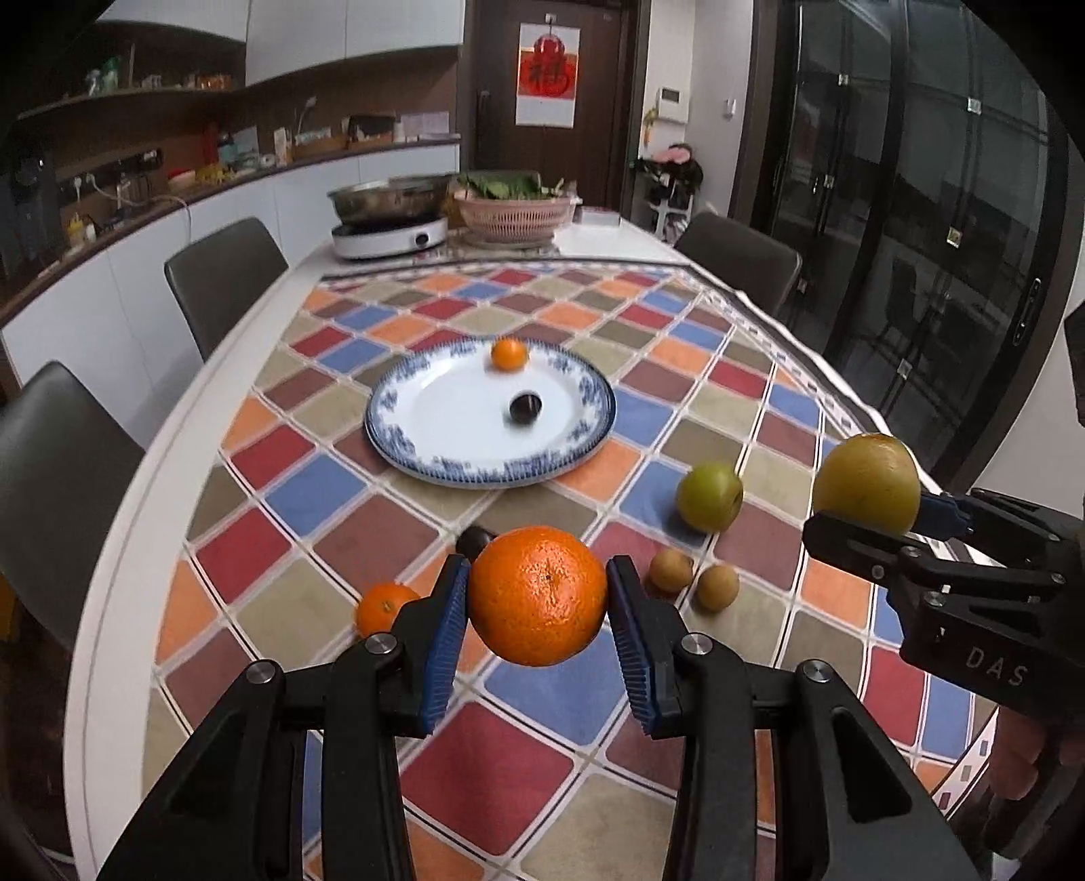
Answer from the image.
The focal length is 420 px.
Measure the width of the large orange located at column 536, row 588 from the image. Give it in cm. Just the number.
3.6
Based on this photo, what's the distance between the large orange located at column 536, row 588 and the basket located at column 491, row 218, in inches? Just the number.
29.9
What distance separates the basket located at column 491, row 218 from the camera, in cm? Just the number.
67.9
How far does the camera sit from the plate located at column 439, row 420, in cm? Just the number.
34.9
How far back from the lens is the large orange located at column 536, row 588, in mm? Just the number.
98
